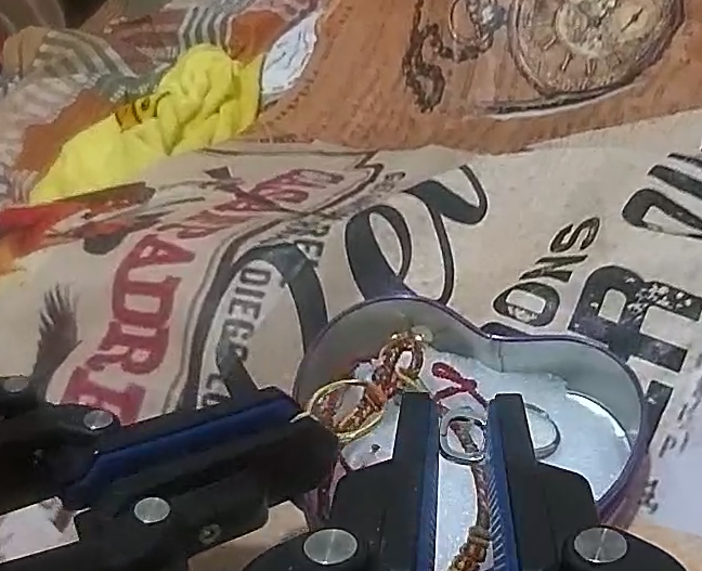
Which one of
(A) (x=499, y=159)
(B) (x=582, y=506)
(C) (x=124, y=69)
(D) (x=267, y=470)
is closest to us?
(B) (x=582, y=506)

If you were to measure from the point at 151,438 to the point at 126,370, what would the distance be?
0.15 metres

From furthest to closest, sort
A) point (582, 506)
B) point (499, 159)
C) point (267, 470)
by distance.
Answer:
point (499, 159), point (267, 470), point (582, 506)

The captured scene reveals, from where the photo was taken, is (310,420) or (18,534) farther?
(18,534)

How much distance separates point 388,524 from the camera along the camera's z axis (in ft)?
0.28

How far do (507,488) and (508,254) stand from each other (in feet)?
0.60

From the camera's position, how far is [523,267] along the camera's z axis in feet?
0.82

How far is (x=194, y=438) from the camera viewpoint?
14.1 cm

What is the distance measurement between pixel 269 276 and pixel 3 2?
67.26 inches

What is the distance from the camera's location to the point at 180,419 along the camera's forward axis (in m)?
0.14

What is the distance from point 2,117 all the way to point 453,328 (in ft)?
2.70

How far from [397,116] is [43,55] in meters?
0.67

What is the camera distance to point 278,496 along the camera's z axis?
13.8cm

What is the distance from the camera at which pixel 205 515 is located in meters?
0.12

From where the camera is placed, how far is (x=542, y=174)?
11.11 inches

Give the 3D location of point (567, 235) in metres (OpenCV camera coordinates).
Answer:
(0.083, -0.019, 0.248)

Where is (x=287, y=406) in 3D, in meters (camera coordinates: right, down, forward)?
(-0.015, 0.028, 0.155)

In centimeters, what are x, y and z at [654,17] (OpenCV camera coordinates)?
(20.5, -18.4, 39.9)

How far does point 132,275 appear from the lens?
0.29 meters

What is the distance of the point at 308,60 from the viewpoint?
0.57m

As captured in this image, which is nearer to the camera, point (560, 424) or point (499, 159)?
point (560, 424)

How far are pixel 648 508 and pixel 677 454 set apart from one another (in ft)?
0.07

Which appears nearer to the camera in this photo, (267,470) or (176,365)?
(267,470)
